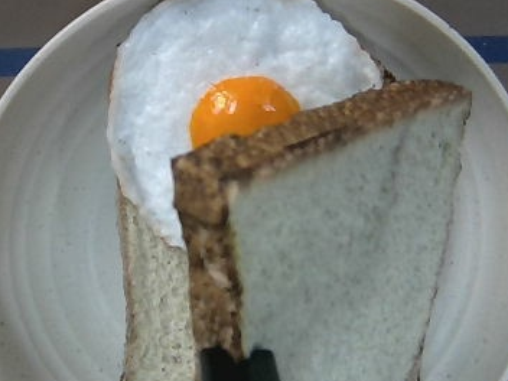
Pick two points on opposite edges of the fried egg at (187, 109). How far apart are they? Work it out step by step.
Actual span ≈ 8.3 cm
Edge pixels: (115, 169), (316, 5)
Span in pixels = sqrt((316 - 115)^2 + (169 - 5)^2) = 259 px
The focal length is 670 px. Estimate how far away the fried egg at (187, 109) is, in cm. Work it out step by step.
Distance from the camera = focal length * actual span / span in pixels = 670 * 8.3 / 259 = 21.5 cm
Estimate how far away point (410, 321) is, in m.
0.181
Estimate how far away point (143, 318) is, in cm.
23.2
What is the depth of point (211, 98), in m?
0.210
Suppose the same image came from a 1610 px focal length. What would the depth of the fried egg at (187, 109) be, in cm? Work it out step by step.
Distance from the camera = focal length * actual span / span in pixels = 1610 * 8.3 / 259 = 51.6 cm
